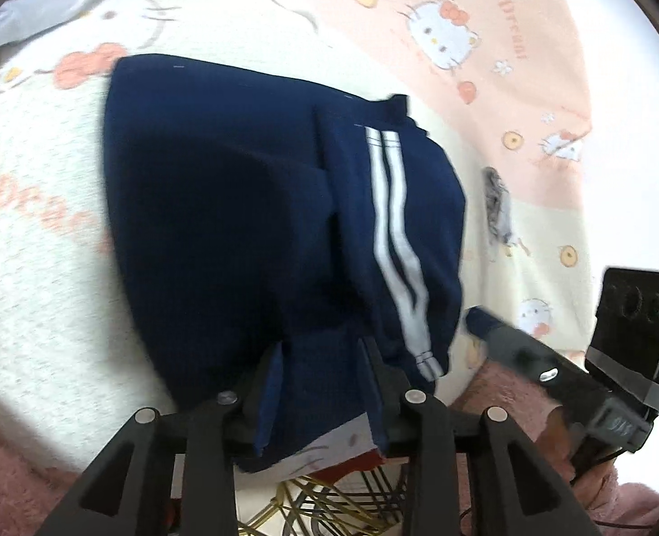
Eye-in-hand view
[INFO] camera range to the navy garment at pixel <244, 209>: 12.0 centimeters.
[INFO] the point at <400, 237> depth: 18.7 centimeters.
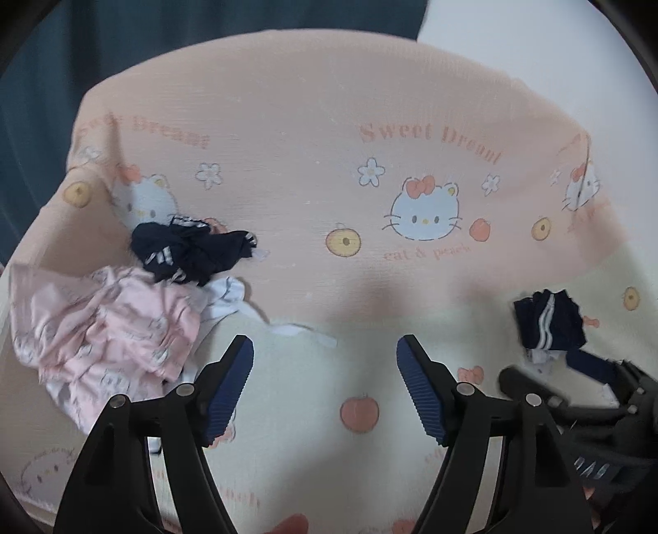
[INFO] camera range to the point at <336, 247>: 49.8 centimeters.
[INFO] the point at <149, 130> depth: 33.2 centimeters.
